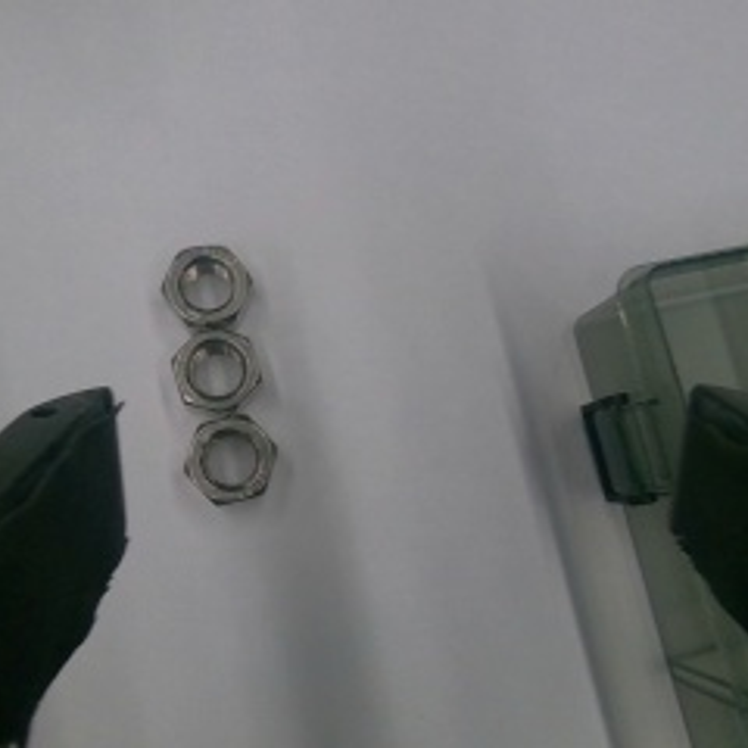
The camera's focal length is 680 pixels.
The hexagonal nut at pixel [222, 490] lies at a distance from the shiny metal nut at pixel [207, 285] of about 0.055 m.
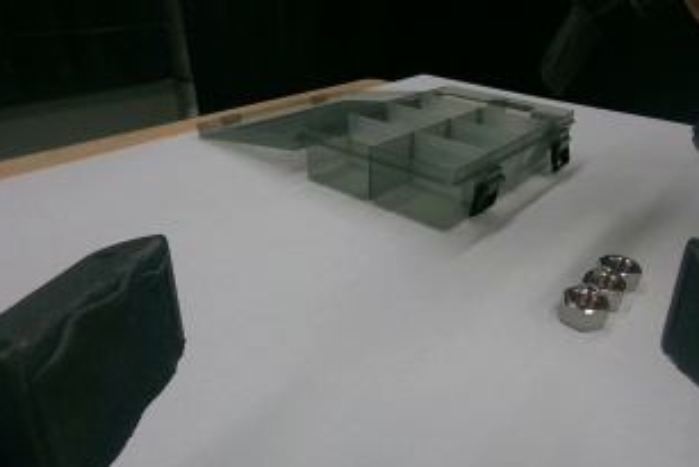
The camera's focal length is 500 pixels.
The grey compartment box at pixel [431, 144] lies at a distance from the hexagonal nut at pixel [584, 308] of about 0.168 m.
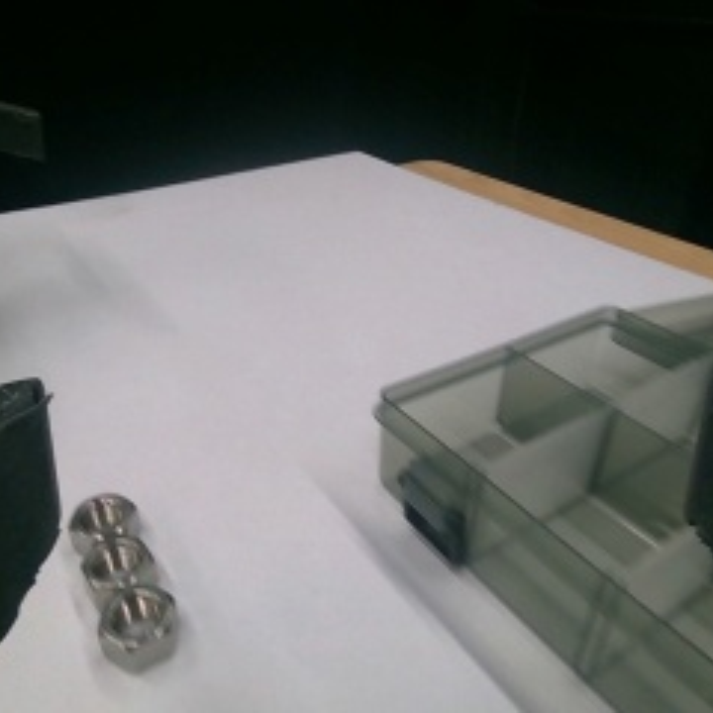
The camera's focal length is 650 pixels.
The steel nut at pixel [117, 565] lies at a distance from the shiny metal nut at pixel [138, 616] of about 0.022 m.
